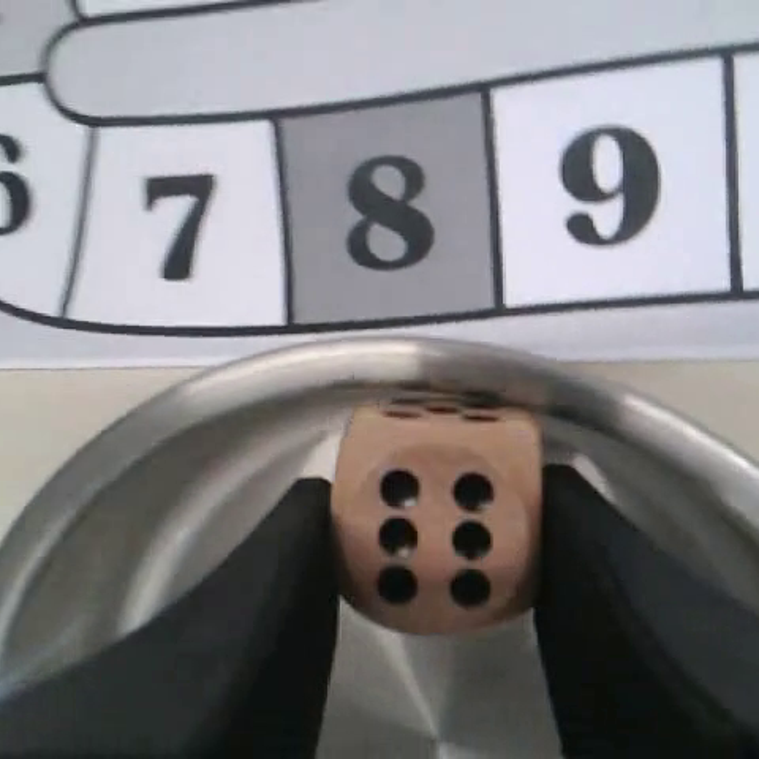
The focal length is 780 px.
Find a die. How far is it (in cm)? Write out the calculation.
Location: (438, 478)
Edge pixels: (437, 399), (437, 633)
Size in the image = 633 - 399 = 234 px
Physical size ~ 3.5 cm
Depth = focal length * physical size / size in the image = 780 * 3.5 / 234 = 11.7 cm
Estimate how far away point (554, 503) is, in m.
0.104
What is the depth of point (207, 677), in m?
0.064
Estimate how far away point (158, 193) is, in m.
0.176
